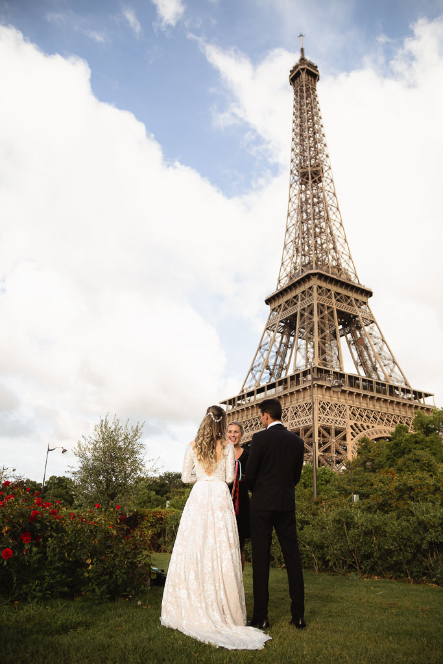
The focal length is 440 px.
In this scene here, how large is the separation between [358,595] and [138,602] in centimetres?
308

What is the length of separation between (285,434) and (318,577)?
4.54 m

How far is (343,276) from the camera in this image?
3947 cm

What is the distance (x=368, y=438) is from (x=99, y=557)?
27305 millimetres

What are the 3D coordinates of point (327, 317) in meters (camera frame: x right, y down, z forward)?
(8.73, -1.20, 36.34)

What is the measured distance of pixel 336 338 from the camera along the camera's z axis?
35406 mm

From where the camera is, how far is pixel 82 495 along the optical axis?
18000mm

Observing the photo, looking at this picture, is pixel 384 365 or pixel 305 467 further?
pixel 384 365

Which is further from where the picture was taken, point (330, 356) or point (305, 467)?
point (330, 356)

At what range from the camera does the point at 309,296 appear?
36.8 metres

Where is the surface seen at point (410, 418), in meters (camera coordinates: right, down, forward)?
(14.83, 6.78, 34.69)

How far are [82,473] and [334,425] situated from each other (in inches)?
693

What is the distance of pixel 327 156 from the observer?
45.2 m

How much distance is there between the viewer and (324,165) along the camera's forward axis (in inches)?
1761

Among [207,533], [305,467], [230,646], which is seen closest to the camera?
[230,646]

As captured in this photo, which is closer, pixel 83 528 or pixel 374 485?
pixel 83 528

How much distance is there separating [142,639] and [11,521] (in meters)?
2.46

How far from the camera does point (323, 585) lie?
7.16 meters

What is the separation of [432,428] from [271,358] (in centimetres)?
1436

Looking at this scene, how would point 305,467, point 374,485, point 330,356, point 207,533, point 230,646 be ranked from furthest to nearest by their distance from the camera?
point 330,356, point 305,467, point 374,485, point 207,533, point 230,646

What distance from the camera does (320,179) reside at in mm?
44750

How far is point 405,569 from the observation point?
7.43m

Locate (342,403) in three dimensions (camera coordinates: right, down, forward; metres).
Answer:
(8.62, 5.05, 31.48)
